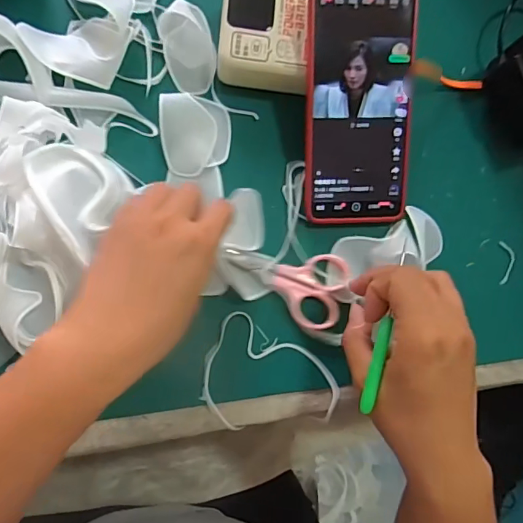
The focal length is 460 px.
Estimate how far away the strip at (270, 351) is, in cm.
35.1
